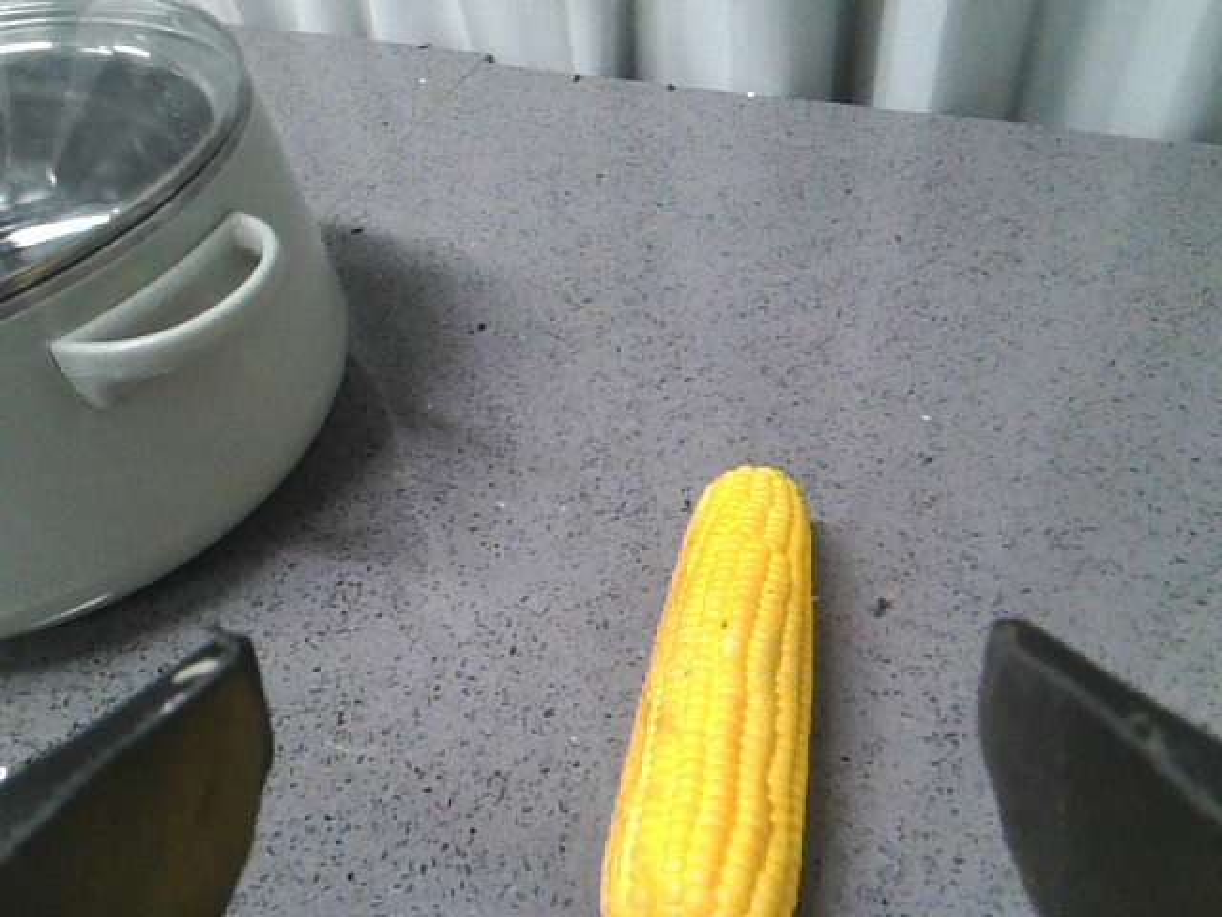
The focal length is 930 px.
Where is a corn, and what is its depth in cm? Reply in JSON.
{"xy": [711, 807], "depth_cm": 23.4}
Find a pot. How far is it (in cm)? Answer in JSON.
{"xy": [172, 300], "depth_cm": 27.7}
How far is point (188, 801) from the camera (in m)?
0.084
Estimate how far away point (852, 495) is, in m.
0.361
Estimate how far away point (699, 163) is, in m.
0.532
